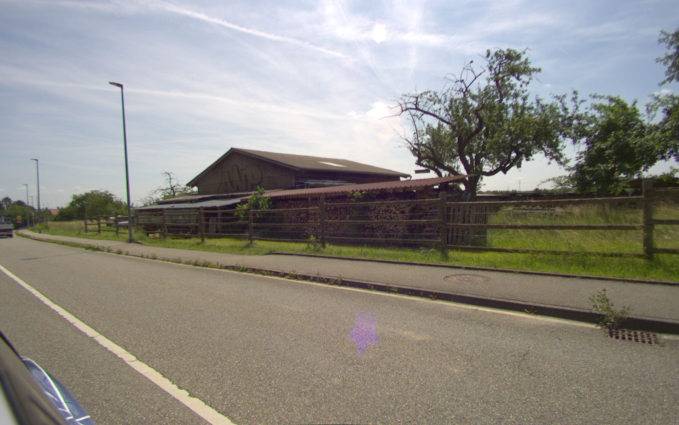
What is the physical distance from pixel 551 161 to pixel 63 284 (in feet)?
76.4

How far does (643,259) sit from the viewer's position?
6.24 m

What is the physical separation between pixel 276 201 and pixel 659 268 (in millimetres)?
15581

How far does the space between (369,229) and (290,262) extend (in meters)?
5.70

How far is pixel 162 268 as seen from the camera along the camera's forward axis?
33.6 feet

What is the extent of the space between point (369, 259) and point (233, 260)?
4.34 metres

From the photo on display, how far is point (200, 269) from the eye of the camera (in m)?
9.78

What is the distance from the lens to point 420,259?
8.02 m

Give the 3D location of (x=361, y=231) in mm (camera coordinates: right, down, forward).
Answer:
(1146, 815, 14731)

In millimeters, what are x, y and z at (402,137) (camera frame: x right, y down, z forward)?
(3552, -3696, 18355)

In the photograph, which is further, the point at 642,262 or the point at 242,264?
the point at 242,264

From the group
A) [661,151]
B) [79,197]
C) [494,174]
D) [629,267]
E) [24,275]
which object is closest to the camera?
[629,267]

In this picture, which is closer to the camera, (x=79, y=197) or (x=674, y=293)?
(x=674, y=293)

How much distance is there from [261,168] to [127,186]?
35.9 ft

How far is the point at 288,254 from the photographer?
34.5 feet

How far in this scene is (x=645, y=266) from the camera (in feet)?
20.1

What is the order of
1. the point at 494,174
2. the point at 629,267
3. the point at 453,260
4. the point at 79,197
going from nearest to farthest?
the point at 629,267, the point at 453,260, the point at 494,174, the point at 79,197

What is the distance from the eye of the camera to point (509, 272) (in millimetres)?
6433

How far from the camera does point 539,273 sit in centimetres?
627

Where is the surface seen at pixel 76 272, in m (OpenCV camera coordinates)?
(-7.37, 1.69, 10.11)

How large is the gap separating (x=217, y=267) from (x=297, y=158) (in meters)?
23.5

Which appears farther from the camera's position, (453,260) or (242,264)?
(242,264)

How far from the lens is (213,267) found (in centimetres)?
991
